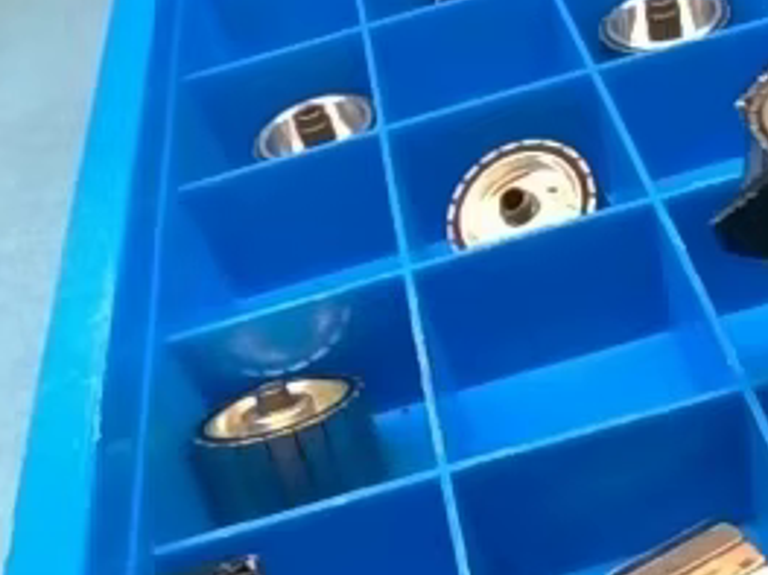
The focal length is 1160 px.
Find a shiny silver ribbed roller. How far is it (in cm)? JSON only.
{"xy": [299, 442], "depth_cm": 21.3}
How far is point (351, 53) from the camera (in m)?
0.30
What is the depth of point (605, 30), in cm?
29.3
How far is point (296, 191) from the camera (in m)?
0.27
